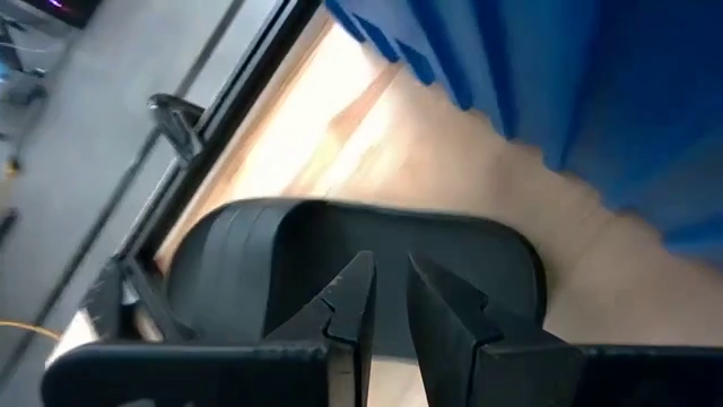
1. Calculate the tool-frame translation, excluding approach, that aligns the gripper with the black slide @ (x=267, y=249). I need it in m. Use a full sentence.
Aligning the claw with the black slide @ (x=267, y=249) in the gripper's own frame takes 0.063 meters to the left and 0.035 meters down.
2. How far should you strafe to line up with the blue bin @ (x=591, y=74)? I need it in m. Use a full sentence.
The lateral shift required before the jaws line up with the blue bin @ (x=591, y=74) is 0.051 meters to the right.
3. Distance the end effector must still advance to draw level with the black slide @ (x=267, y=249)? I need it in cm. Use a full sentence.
The gripper's remaining advance to be level with the black slide @ (x=267, y=249) is 8.4 centimeters.
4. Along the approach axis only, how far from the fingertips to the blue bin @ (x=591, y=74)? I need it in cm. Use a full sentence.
The approach-axis offset between the TCP and the blue bin @ (x=591, y=74) is 0.7 centimeters.
